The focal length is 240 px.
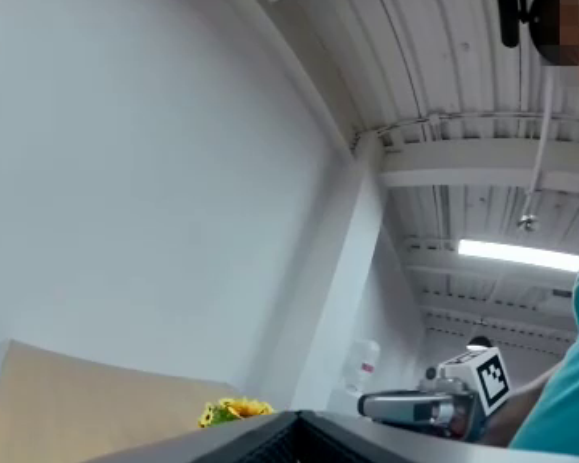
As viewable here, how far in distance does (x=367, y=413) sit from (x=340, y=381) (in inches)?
73.13

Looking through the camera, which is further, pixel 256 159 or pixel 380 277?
pixel 380 277

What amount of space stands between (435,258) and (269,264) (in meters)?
2.778

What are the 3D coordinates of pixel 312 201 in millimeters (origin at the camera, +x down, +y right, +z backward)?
(-211, 163, -1747)

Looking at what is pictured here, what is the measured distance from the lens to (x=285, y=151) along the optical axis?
1.555m

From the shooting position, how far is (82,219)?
2.370 feet

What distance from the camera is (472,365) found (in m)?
0.217

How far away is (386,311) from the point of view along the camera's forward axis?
2981mm

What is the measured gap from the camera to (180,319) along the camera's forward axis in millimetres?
979

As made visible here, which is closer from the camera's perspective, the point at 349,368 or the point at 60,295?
the point at 60,295

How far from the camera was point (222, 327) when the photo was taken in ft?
3.754

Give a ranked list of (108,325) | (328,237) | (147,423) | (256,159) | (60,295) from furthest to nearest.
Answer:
(328,237) → (256,159) → (108,325) → (60,295) → (147,423)

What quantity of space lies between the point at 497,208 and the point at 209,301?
2.812m

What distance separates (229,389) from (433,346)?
201.73 inches

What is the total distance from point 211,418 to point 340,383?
1.644 m

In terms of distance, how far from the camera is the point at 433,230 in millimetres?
2900

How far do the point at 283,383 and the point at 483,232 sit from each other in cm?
281.3

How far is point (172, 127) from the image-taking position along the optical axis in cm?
99.8

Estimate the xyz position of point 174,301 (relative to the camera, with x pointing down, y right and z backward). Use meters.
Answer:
(0.286, -0.504, -0.967)

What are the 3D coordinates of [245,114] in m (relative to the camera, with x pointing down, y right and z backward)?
(-0.636, -0.232, -1.311)

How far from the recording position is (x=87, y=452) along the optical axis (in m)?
0.240

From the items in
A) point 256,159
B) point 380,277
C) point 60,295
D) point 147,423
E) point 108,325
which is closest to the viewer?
point 147,423

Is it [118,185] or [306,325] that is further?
[306,325]
